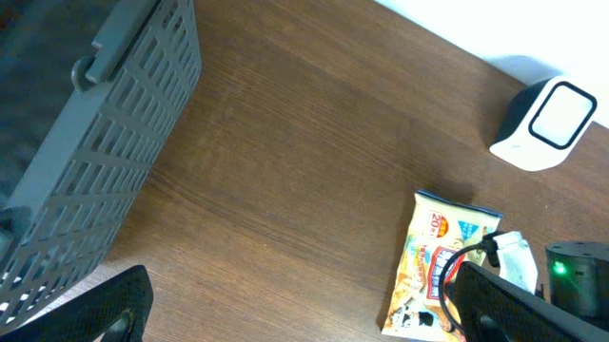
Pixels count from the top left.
- Relative to the grey basket @ (x=79, y=185), is steering to the right a move away from or toward it?
- away from
- To retreat from the snack bag @ (x=449, y=227), should a gripper at the image's centre head left or right in the picture?
- left
- Were the snack bag @ (x=449, y=227) exchanged with an item placed at the very middle of the picture, in which direction, right or left, would the item be carried?
- right
- Which side edge, right or left, could the grey basket @ (x=79, y=185) reach only after the longer sideways trip?
- right
